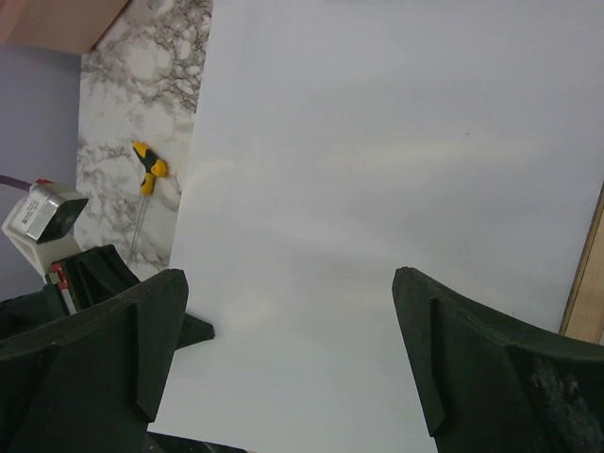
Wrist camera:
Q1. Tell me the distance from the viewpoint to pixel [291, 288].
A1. 13.4 inches

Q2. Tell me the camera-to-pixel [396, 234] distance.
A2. 10.9 inches

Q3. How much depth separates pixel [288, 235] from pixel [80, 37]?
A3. 7.4 inches

